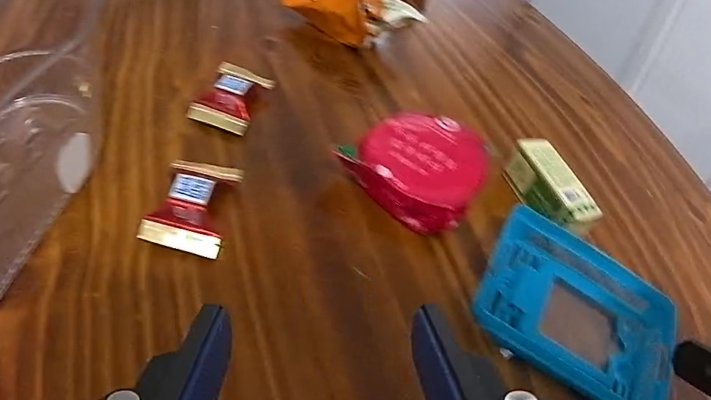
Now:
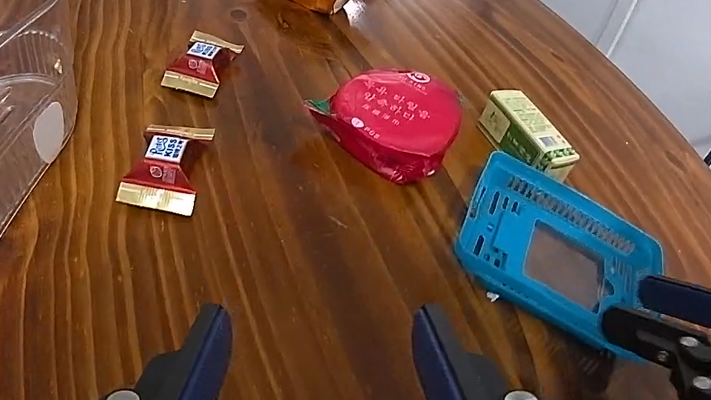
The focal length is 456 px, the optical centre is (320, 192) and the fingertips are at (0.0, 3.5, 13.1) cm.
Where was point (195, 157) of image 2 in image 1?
[220, 197]
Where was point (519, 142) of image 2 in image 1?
[543, 195]
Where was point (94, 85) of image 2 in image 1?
[121, 112]
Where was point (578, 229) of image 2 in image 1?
[595, 286]
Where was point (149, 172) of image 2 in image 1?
[174, 212]
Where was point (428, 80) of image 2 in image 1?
[456, 128]
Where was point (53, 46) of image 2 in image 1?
[81, 69]
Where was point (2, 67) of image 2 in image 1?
[29, 86]
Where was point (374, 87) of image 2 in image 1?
[403, 134]
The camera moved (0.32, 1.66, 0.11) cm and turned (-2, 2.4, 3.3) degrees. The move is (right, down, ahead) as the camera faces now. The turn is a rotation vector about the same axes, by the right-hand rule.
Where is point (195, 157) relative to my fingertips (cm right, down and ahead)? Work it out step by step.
Same point in image 1: (220, 197)
Lens distortion: small
Corrected for the turn = (220, 197) rotated by (2, -2.4, -3.3) degrees = (200, 187)
Disparity in y = 187 - 157 = 30 px
Pixels from centre = 187 - 192 = -5 px
Depth = (focal length * move down - pixels from centre * move ahead) / disparity = (456 * 1.66 - (-5) * 0.11) / 30 = (756.96 - (-0.55)) / 30 = 757.51 / 30 = 25.3 cm
Right of the camera ≈ -7.1 cm
Down from the camera ≈ -2.0 cm
Offset = (right, down, depth) - fingertips = (-7.1, -2.0, 25.3) - (0.0, 3.5, 13.1) = (-7.1, -5.5, 12.2) cm
Between the fingers? no
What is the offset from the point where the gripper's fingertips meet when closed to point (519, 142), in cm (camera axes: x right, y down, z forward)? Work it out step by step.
Same point in image 1: (543, 195)
Lens distortion: too large to triangulate
Depth ≈ 28.0 cm
Right of the camera ≈ 13.2 cm
Down from the camera ≈ -3.3 cm
Offset = (right, down, depth) - fingertips = (13.2, -3.3, 28.0) - (0.0, 3.5, 13.1) = (13.2, -6.8, 14.9) cm
Between the fingers? no
